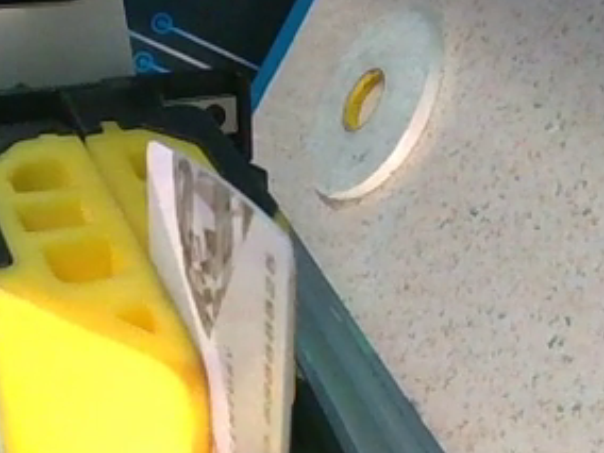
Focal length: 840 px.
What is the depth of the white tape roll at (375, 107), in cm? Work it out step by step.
Actual size ≈ 12.1 cm
Edge pixels: (324, 196), (426, 17)
Size in pixels = √((426 − 324)² + (196 − 17)²) = 206 px
Depth = focal length × actual size / size in pixels = 840 × 12.1 / 206 = 49.3 cm
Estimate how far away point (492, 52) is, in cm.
42.6
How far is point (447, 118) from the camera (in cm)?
44.2
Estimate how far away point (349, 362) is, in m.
0.442
